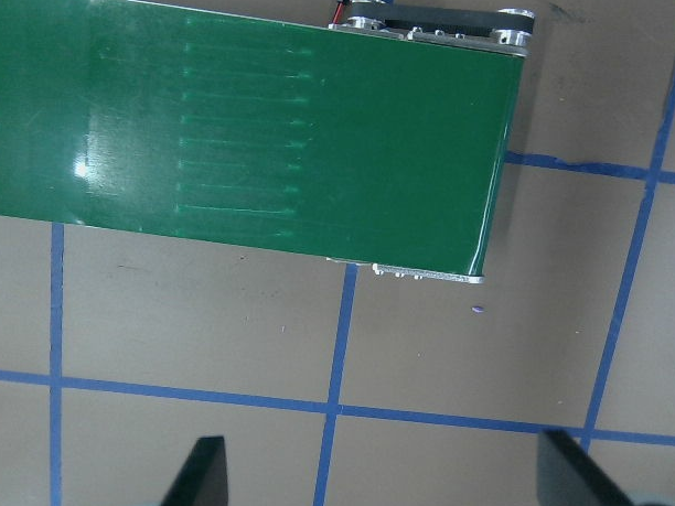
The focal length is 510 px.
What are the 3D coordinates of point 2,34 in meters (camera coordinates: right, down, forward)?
(-0.220, -0.143, 0.335)

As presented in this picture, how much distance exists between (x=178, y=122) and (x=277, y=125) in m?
0.067

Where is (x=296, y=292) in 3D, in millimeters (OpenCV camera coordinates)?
(-35, 34, 437)

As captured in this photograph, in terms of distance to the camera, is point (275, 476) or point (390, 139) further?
point (275, 476)

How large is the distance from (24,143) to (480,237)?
32.0cm

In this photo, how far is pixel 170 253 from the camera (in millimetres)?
427

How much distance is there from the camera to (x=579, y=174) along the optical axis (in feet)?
1.380

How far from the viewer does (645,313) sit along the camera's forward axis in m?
0.448

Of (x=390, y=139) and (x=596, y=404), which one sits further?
(x=596, y=404)

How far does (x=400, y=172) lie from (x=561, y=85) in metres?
0.165

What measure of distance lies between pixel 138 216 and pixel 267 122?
0.111 meters

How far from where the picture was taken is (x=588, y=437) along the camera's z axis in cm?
47.2

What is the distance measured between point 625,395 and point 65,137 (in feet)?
1.669

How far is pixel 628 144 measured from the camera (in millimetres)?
416

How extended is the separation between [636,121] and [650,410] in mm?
263

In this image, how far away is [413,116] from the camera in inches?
13.58

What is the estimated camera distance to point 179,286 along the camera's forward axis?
1.423 ft

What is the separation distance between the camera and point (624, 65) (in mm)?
403

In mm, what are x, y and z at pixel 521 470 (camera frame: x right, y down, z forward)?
(173, 205, 478)

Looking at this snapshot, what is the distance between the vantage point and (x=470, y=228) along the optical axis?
1.181ft
